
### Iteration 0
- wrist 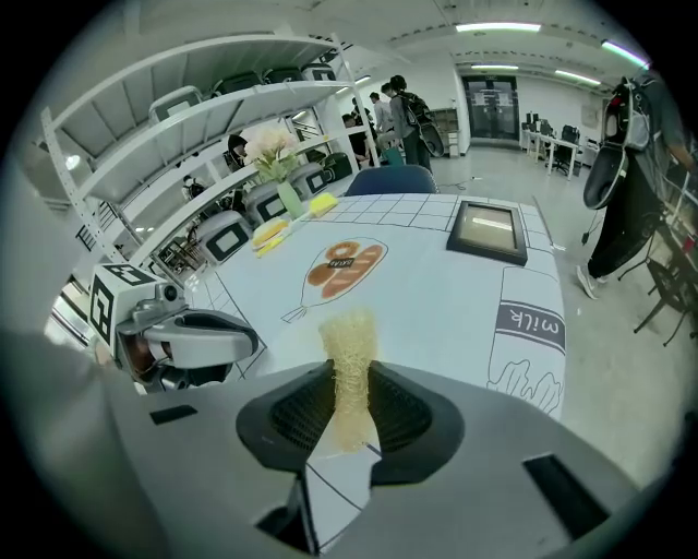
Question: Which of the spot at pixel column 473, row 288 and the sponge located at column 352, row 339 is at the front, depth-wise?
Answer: The sponge located at column 352, row 339.

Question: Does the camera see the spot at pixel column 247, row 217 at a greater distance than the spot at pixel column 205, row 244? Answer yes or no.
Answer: Yes.

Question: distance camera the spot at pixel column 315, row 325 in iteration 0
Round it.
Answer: 20 cm.

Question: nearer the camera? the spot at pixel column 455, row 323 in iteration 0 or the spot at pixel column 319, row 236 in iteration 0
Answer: The spot at pixel column 455, row 323 in iteration 0.


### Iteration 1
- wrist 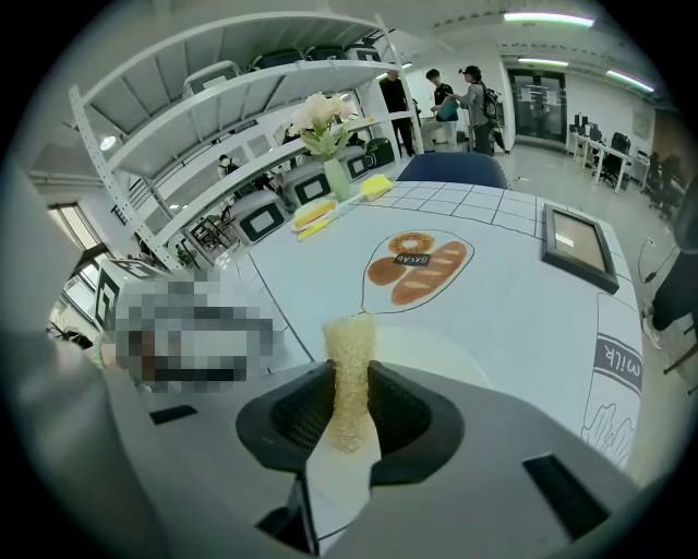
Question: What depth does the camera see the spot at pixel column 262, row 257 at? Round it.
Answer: 40 cm.


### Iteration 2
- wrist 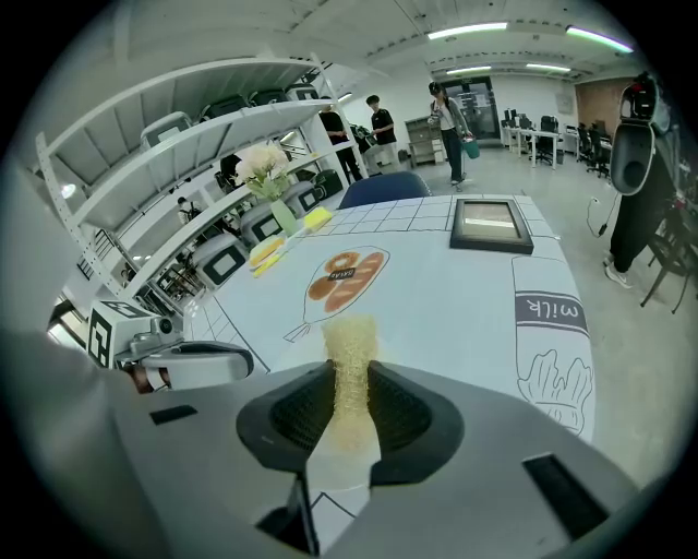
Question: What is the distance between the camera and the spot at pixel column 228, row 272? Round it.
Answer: 84 cm.


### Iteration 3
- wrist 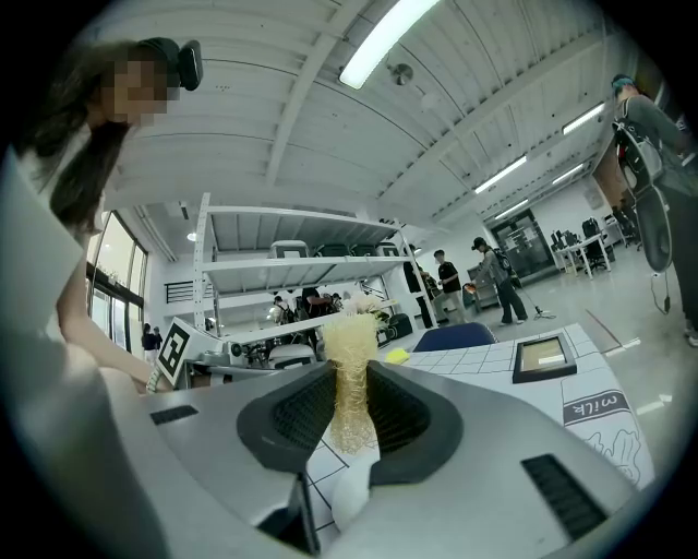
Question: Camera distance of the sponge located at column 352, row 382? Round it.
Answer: 10 cm.

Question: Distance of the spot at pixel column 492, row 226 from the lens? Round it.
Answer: 396 cm.

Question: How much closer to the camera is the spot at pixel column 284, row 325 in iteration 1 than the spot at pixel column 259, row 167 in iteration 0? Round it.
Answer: 18 cm.

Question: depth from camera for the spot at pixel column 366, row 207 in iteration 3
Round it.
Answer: 273 cm.

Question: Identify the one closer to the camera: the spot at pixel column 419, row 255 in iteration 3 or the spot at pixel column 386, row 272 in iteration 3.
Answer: The spot at pixel column 386, row 272 in iteration 3.

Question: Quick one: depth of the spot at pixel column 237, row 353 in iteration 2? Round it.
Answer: 13 cm.

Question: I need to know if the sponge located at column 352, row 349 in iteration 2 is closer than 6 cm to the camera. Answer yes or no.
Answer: No.

